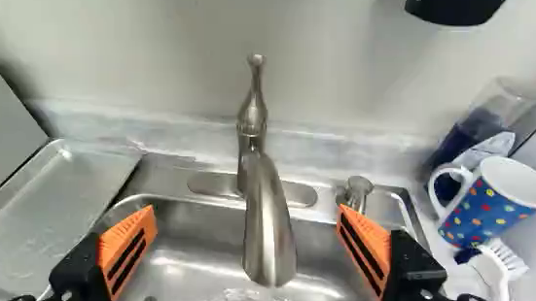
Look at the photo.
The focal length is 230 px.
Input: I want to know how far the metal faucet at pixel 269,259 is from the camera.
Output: approximately 0.197 m
